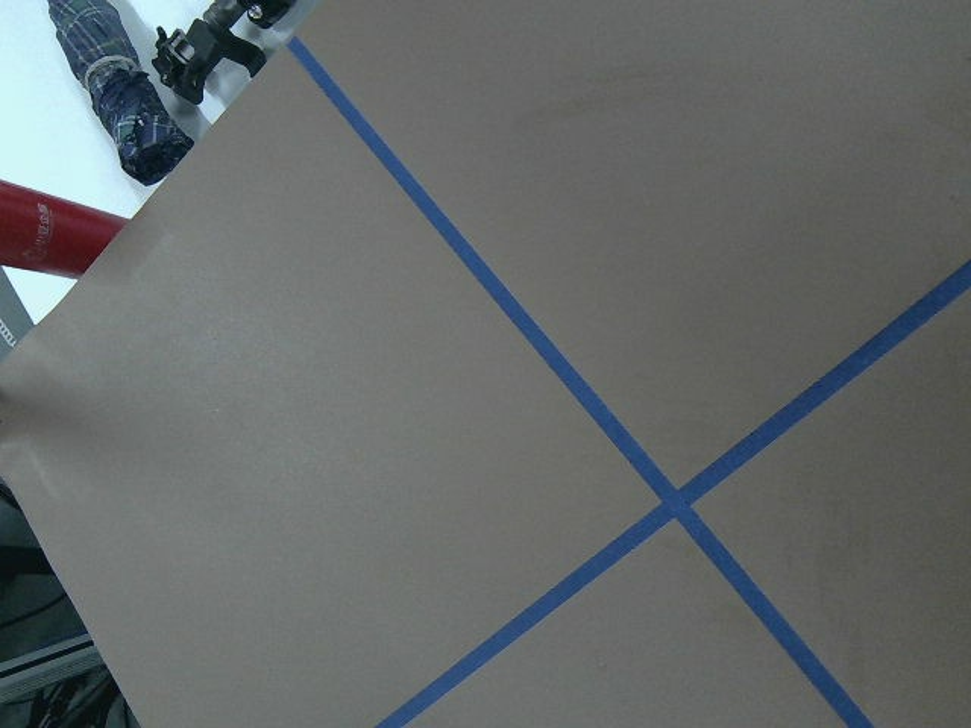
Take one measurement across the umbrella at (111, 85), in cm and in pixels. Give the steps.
True span ≈ 5.0 cm
Opposite edges: (91, 98), (140, 69)
Span in pixels = √((140 − 91)² + (98 − 69)²) = 57 px
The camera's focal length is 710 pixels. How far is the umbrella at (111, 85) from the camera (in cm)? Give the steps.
Depth = focal length × true span ÷ span in pixels = 710 × 5.0 ÷ 57 = 62.3 cm
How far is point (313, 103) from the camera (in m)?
0.482
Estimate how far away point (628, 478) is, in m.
0.397
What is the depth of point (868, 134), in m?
0.364
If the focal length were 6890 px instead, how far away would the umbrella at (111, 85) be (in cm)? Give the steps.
Depth = focal length × true span ÷ span in pixels = 6890 × 5.0 ÷ 57 = 604.4 cm
